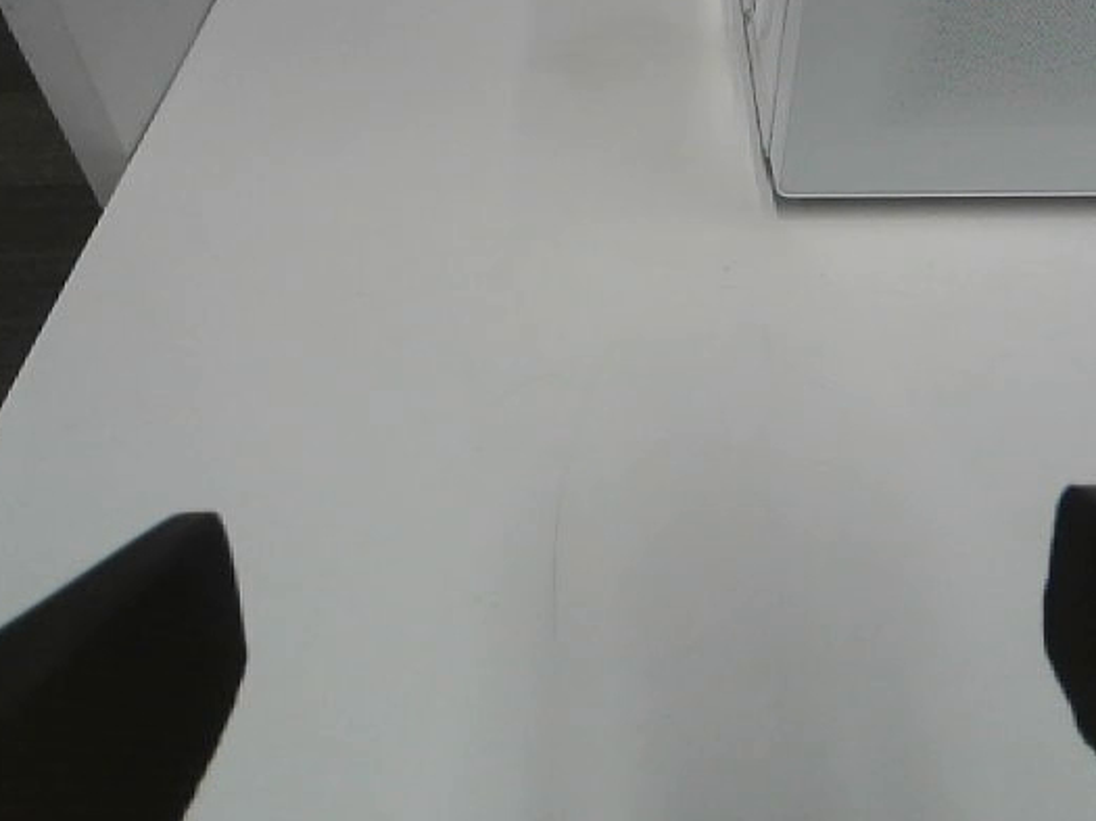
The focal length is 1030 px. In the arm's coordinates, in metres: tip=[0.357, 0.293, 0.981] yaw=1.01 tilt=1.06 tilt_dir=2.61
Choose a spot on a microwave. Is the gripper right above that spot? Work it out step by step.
Microwave: pixel (982, 15)
Where the gripper would land: below the image
Error right in the image ≈ 0.146 m
Error up in the image ≈ 0.323 m
Image right, in the arm's axes = (cos(yaw), sin(yaw)) = (cos(1.01), sin(1.01)) = (0.532, 0.847)
Image up, in the arm's axes = (-sin(yaw), cos(yaw)) = (-0.847, 0.532)
Move = error right × image right + error up × image up = 0.146 × (0.532, 0.847) + 0.323 × (-0.847, 0.532) = (-0.196, 0.295) m
Goal = tip + move = (0.357, 0.293) + (-0.196, 0.295) = (0.161, 0.588) m
Length of the move = √((-0.196)² + 0.295²) = 0.354 m
Lined up (within 0.02 m)? 0.354 ≥ 0.02, so no
